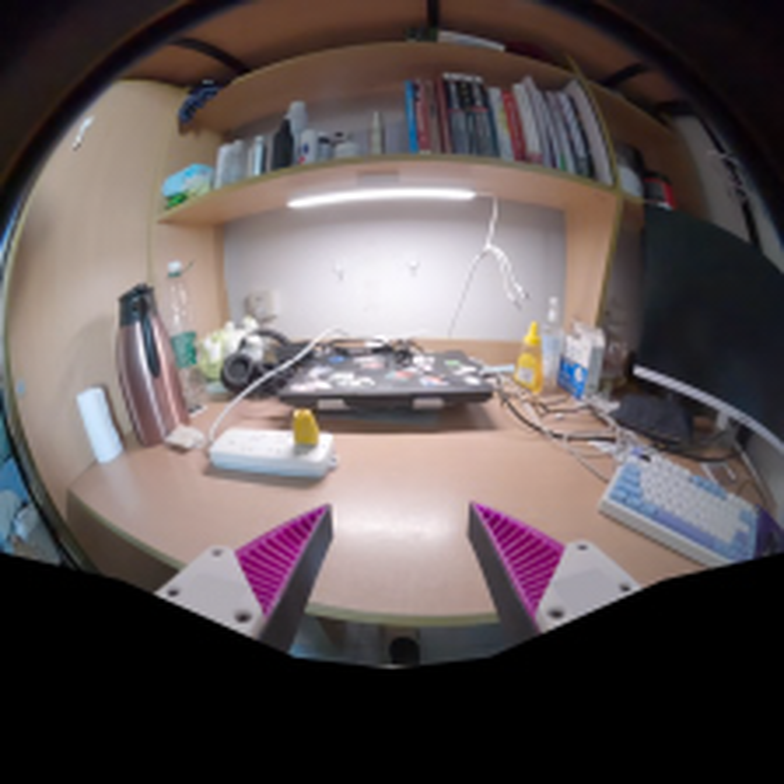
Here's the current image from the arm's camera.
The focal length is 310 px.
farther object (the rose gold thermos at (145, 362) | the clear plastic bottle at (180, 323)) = the clear plastic bottle
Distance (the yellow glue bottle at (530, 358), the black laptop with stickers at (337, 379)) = 0.39 m
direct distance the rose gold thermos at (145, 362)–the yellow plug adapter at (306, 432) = 0.33 m
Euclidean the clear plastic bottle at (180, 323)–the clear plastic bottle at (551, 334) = 0.80 m
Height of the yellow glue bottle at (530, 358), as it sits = 0.13 m
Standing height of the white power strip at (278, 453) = 0.03 m
